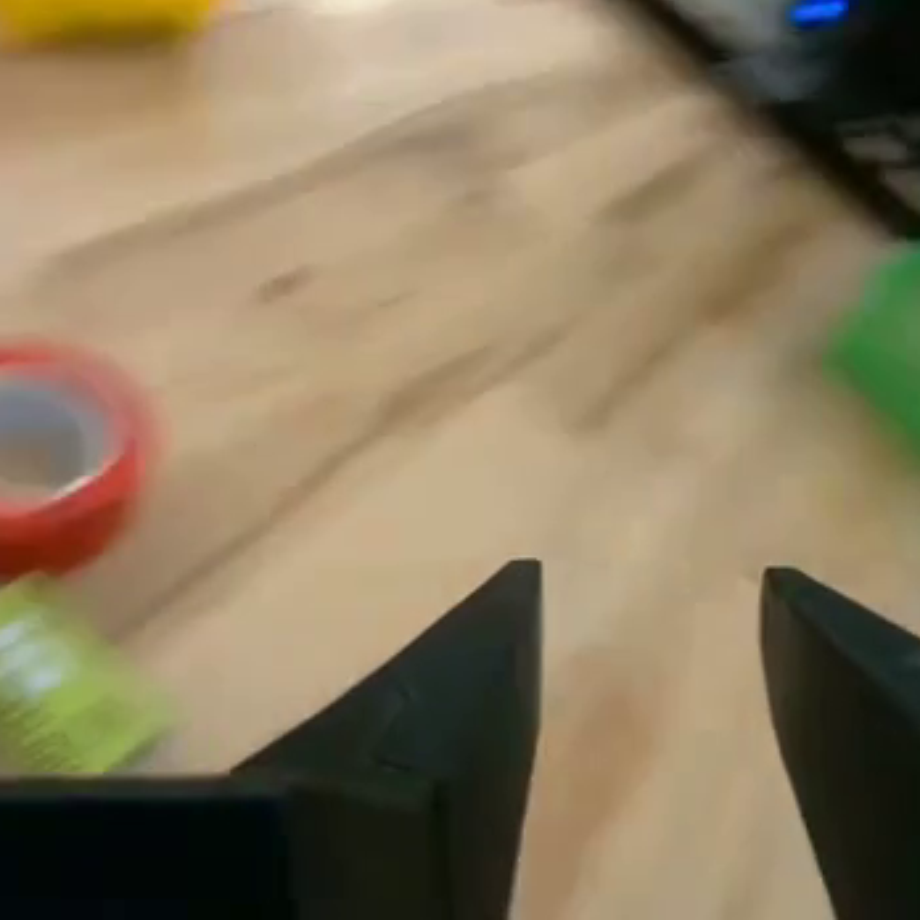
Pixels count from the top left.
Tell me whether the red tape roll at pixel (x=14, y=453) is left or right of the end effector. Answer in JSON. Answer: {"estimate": "left"}
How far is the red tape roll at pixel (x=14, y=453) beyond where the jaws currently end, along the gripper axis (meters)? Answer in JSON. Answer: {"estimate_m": 0.133}
